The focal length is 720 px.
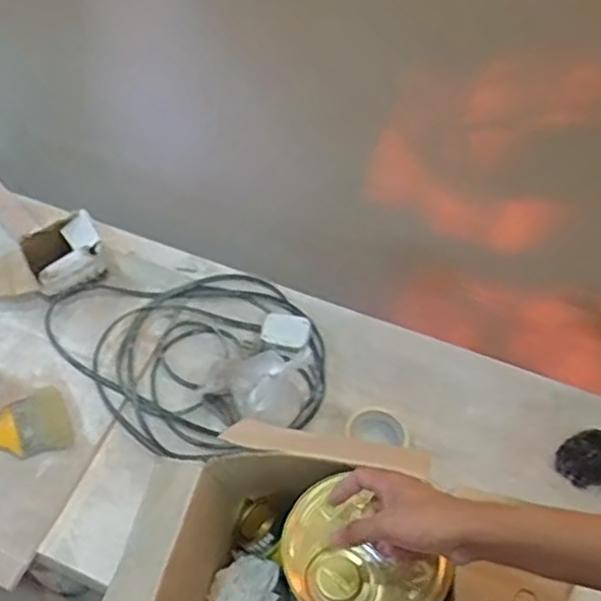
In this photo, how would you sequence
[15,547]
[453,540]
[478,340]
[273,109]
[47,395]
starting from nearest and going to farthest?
[453,540] → [15,547] → [47,395] → [273,109] → [478,340]

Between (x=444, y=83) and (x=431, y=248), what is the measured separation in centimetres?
33.5

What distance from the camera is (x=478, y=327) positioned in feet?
4.670

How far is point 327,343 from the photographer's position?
1.273 meters

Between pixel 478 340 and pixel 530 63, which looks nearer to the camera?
pixel 530 63

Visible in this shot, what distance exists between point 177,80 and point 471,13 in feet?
1.714

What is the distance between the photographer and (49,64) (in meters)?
1.332

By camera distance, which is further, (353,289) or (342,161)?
(353,289)

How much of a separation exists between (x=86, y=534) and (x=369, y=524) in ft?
1.887

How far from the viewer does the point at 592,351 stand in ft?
4.385

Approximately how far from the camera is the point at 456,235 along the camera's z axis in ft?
4.291

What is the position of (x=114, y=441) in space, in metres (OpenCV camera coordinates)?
(-0.297, 0.225, 1.109)

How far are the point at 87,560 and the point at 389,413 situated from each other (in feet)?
1.728

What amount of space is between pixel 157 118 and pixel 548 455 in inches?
35.80

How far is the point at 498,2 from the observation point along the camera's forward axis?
998 mm

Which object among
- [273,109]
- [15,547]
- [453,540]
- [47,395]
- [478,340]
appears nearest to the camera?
[453,540]

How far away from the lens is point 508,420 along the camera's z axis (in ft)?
4.013

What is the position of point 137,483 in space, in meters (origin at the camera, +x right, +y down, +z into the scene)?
(-0.255, 0.285, 1.089)

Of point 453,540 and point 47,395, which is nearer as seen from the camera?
point 453,540

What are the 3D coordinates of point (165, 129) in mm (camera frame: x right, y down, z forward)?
(-267, -333, 1380)

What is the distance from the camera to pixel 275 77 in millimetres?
1220

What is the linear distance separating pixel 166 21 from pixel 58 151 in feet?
1.429

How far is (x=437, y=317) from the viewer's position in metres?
1.452
